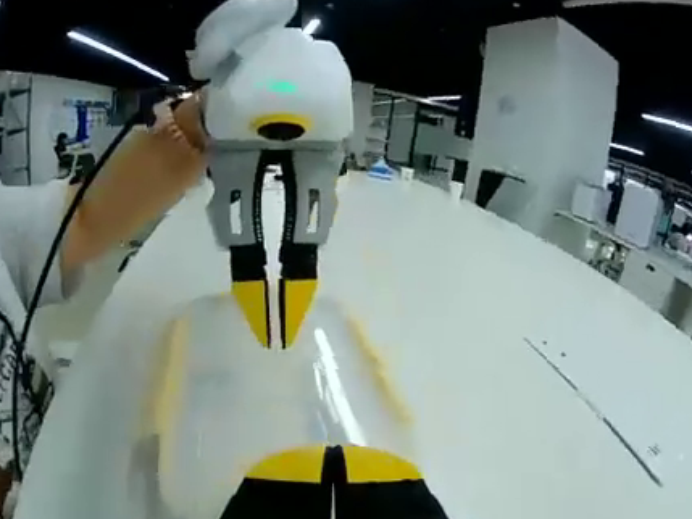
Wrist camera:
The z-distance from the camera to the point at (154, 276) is 46 centimeters.
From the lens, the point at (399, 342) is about 39 centimeters away.
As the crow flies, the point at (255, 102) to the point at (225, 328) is 29 centimeters.
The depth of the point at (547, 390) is 33 centimeters.
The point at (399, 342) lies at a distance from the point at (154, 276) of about 37 centimeters.
